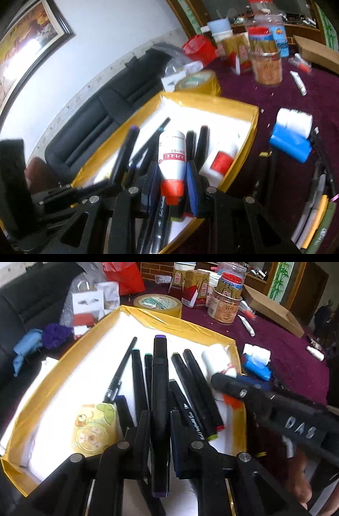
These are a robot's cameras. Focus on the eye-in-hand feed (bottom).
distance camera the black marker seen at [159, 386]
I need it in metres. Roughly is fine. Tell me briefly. The distance from the camera to the black marker seen at [159, 386] is 0.13 m.
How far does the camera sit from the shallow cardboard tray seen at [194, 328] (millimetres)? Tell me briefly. Looking through the camera, the shallow cardboard tray seen at [194, 328] is about 271 mm away.
